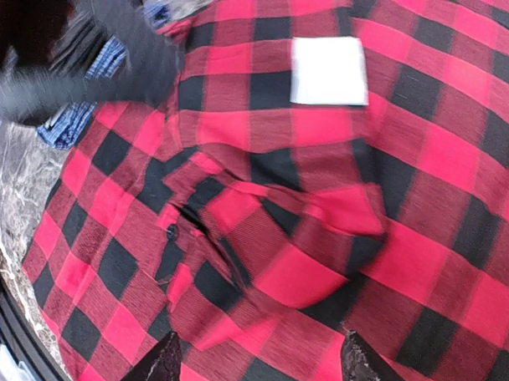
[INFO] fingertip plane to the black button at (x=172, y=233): 0.10 m
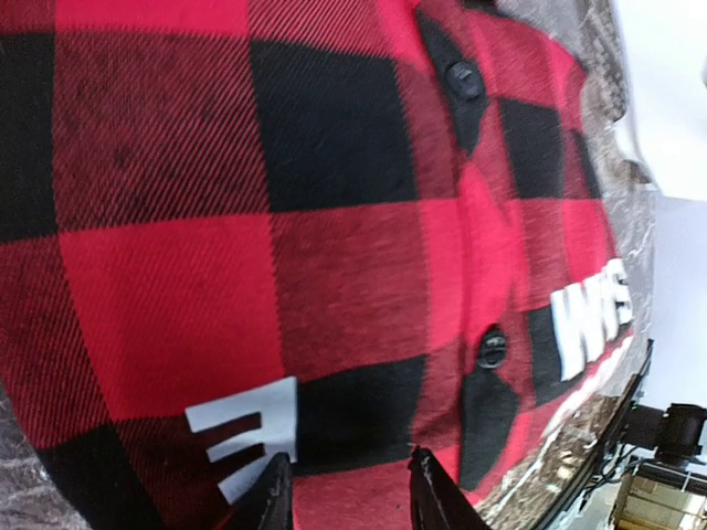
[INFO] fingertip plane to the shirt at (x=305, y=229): 0.01 m
